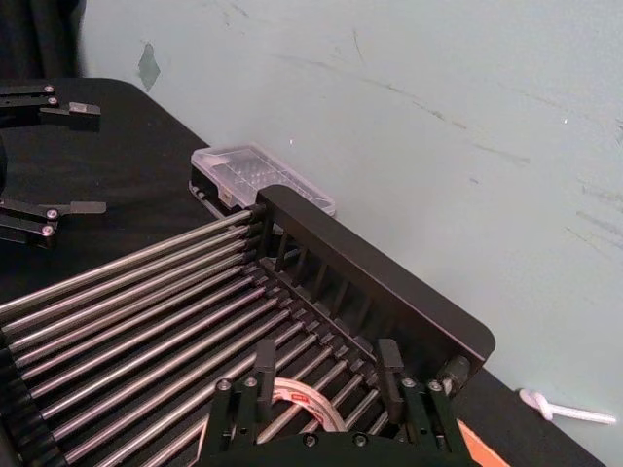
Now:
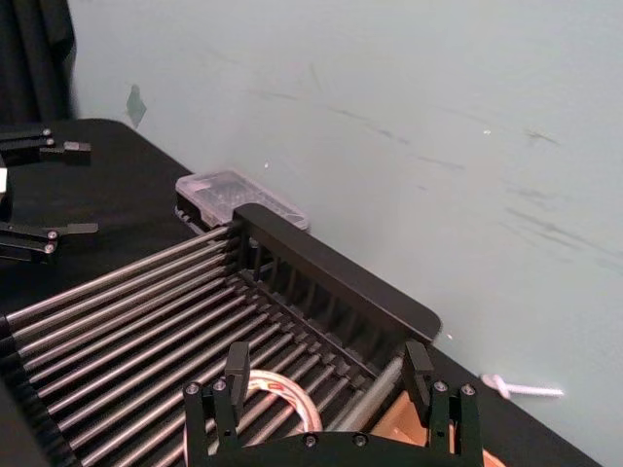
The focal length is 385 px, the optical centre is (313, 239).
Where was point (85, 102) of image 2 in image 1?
[93, 59]
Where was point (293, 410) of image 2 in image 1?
[319, 425]
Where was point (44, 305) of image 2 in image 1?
[39, 295]
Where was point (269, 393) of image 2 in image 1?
[292, 404]
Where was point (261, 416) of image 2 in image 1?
[282, 430]
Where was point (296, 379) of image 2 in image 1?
[320, 389]
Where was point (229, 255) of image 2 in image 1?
[249, 242]
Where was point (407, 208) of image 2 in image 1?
[453, 202]
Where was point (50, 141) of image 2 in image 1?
[52, 100]
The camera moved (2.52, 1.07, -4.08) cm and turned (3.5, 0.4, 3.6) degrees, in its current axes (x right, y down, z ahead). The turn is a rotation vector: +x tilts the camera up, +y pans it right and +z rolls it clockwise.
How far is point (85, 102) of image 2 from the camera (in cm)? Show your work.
Match in image 1: (93, 59)
Lens distortion: small
With the camera's turn undone = (93, 59) rotated by (-3.5, -0.4, -3.6) degrees = (85, 100)
Shift in y = 100 - 102 = -2 px, too small to triangulate
Depth ~ 84.3 cm
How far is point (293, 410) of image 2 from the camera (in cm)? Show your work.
Match in image 1: (319, 425)
Lens distortion: small
With the camera's turn undone = (319, 425) rotated by (-3.5, -0.4, -3.6) degrees = (329, 454)
Shift in y = 454 - 410 = 44 px
Pixels from centre = 454 - 239 = 215 px
Depth = (focal length * move down - pixels from centre * move ahead) / shift = (385 * 1.07 - 215 * (-4.08)) / 44 = (411.95 - (-877.2)) / 44 = 1289.15 / 44 = 29.3 cm
